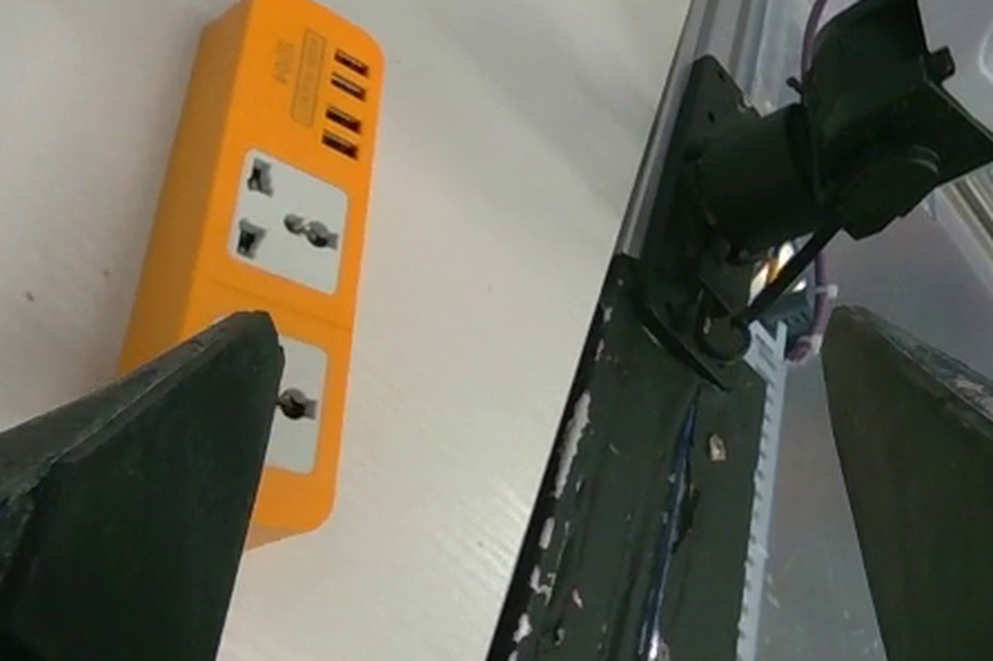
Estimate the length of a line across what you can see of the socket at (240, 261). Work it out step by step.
Actual span ≈ 5.6 cm
Edge pixels: (148, 251), (358, 275)
Span in pixels = √((358 − 148)² + (275 − 251)²) = 211 px
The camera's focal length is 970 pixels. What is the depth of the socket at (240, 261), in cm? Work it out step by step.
Depth = focal length × actual span ÷ span in pixels = 970 × 5.6 ÷ 211 = 25.7 cm
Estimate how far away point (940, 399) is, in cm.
10.4
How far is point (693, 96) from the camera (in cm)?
52.2
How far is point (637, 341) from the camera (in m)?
0.42
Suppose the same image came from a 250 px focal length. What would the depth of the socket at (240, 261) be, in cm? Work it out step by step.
Depth = focal length × actual span ÷ span in pixels = 250 × 5.6 ÷ 211 = 6.6 cm
